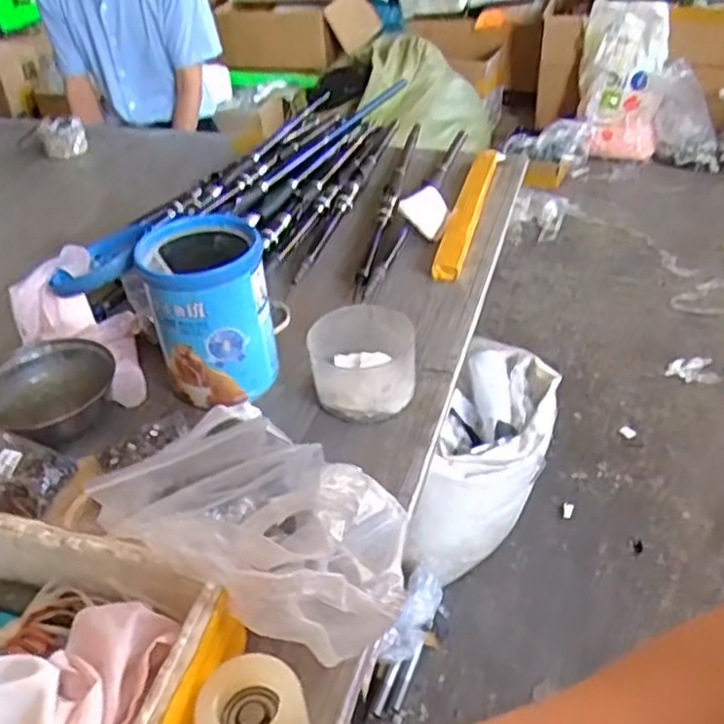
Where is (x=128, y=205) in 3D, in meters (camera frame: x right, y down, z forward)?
(-0.402, -0.269, 1.238)

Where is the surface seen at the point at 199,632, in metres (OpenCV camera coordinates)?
(-0.108, 0.179, 0.477)

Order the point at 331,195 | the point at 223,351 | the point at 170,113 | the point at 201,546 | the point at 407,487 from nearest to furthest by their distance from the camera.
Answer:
the point at 201,546, the point at 407,487, the point at 223,351, the point at 331,195, the point at 170,113

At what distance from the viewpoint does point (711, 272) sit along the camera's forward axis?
96.06 inches

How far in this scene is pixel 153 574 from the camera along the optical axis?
0.525 m

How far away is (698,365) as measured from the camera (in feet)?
6.629

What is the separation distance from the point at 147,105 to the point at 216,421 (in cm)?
148.2

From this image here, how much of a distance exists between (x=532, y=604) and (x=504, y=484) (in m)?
0.311

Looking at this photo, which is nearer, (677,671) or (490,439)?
(677,671)

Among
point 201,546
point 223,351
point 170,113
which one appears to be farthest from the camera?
point 170,113

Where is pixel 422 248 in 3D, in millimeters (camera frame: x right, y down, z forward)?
(89, -166, 1050)

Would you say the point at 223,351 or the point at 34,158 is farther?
the point at 34,158

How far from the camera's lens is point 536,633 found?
140.4cm

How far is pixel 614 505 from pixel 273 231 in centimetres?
104.4

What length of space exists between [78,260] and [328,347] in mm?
299

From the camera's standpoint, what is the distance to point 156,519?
528 millimetres

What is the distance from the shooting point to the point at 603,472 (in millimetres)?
1707

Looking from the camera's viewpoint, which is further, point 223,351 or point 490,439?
point 490,439

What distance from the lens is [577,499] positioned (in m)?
1.646

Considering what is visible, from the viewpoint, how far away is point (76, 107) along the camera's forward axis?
6.483 feet

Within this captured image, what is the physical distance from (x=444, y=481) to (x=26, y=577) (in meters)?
0.822

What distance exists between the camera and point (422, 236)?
1.051m

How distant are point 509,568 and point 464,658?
22.3cm
